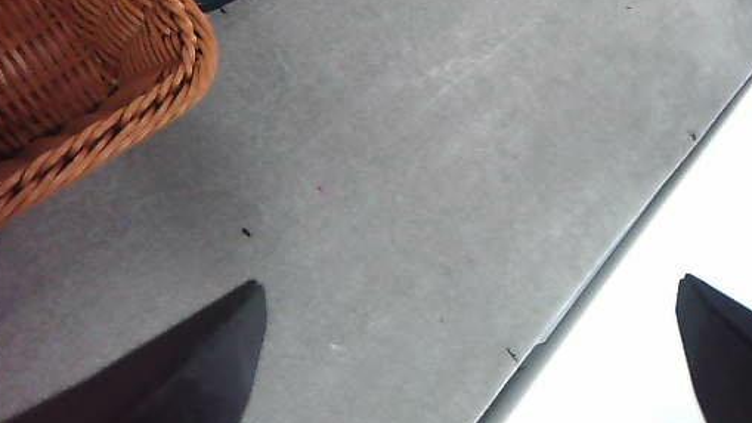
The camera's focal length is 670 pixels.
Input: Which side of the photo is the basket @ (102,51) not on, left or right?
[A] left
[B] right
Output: B
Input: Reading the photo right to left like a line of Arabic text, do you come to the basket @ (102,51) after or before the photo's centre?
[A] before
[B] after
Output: B
